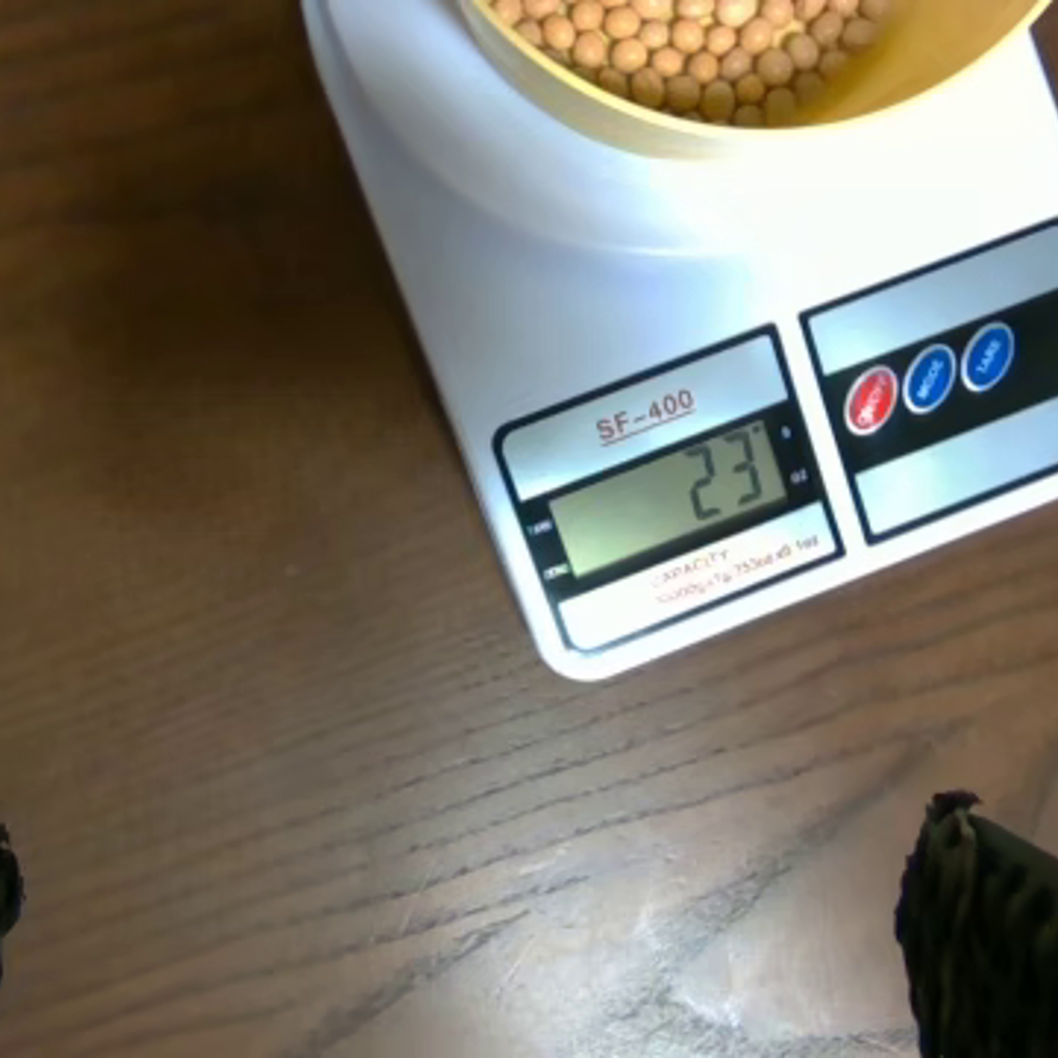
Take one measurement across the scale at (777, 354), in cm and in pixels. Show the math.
Physical size ≈ 15.0 cm
Opposite edges: (428, 349), (1056, 114)
Apparent size = √((1056 - 428)² + (349 - 114)²) = 671 px
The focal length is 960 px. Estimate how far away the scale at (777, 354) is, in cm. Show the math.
Distance from the camera = focal length · physical size / apparent size = 960 · 15.0 / 671 = 21.5 cm
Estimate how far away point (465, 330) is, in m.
0.204
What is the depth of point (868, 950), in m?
0.236
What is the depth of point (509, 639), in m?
0.230
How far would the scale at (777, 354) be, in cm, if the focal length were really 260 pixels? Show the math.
Distance from the camera = focal length · physical size / apparent size = 260 · 15.0 / 671 = 5.8 cm
